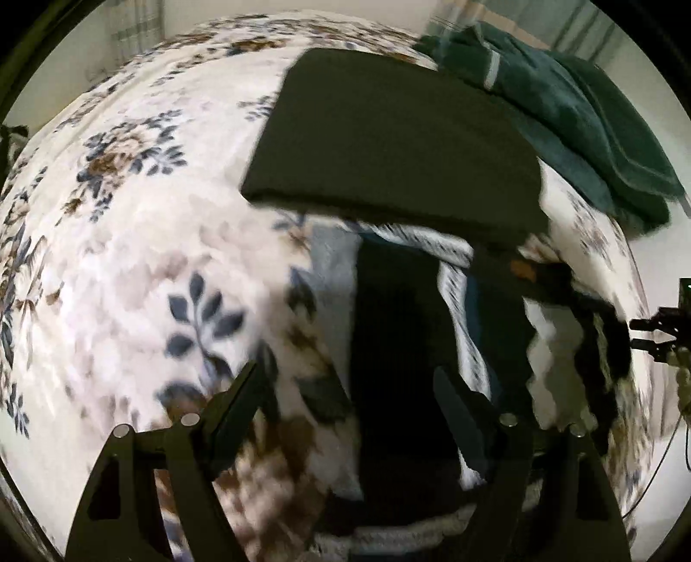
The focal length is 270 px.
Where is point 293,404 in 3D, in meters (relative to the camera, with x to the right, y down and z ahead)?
(-0.038, 0.082, 0.179)

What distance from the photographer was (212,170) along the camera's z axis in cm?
23.9

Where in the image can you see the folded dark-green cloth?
(388, 138)

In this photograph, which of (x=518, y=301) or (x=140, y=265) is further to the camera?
(x=518, y=301)

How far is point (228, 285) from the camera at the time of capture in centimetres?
20.2

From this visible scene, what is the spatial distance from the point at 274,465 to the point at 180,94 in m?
0.53

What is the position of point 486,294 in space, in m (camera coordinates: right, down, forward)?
(0.146, 0.002, 0.249)

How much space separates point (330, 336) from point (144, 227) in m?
0.21

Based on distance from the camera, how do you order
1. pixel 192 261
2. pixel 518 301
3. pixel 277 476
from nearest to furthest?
pixel 277 476 → pixel 192 261 → pixel 518 301

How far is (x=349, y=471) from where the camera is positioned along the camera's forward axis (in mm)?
164

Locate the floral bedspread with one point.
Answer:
[129, 241]

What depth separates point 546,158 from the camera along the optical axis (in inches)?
15.40

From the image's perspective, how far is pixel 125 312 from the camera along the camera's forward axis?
0.17 meters

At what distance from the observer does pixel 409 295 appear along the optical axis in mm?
230

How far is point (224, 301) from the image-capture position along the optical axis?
0.20 m

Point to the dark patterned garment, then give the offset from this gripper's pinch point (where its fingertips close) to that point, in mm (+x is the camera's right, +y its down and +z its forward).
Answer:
[406,328], offset (51, -4, 87)

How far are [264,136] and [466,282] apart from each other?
0.24 meters

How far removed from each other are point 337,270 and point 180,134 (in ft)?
0.92

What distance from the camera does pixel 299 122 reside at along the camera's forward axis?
21.3cm
